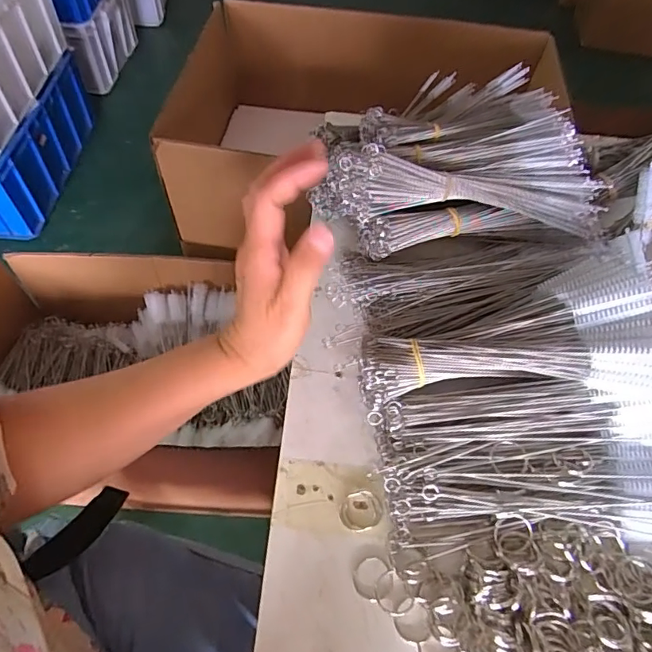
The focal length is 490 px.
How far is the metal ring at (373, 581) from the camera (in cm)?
30.7
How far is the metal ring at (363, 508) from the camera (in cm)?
32.9
